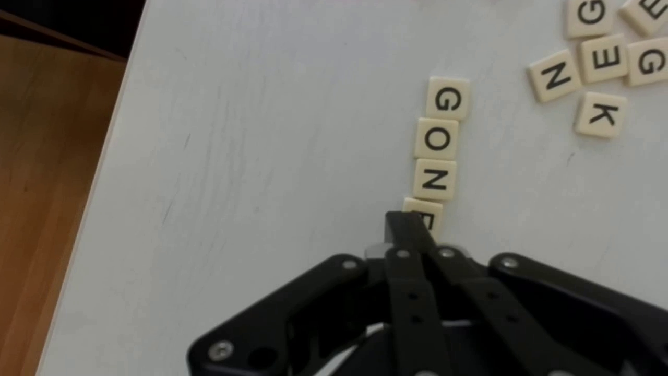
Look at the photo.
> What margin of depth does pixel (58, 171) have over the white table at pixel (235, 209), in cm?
64.6 cm.
